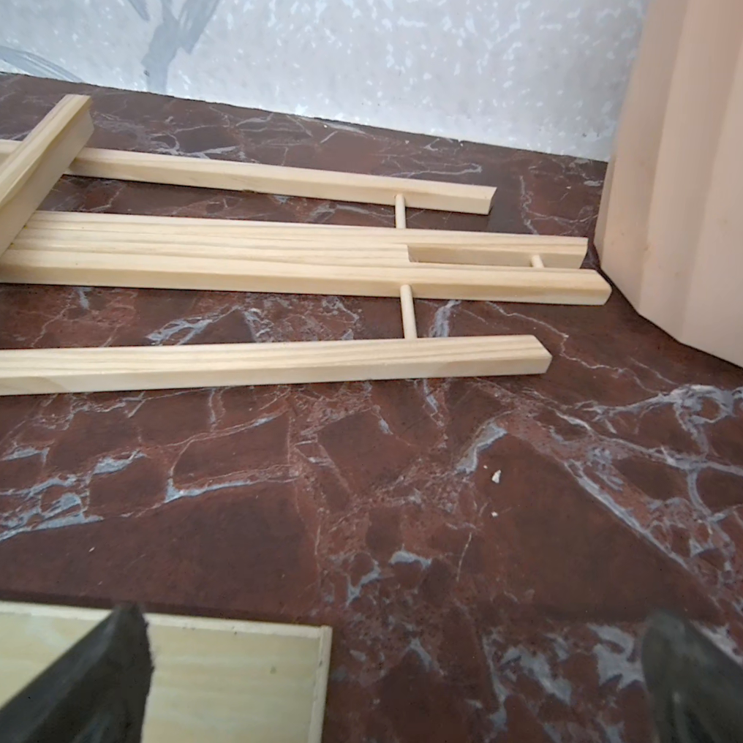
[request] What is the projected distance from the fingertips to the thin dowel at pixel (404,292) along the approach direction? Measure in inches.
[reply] 7
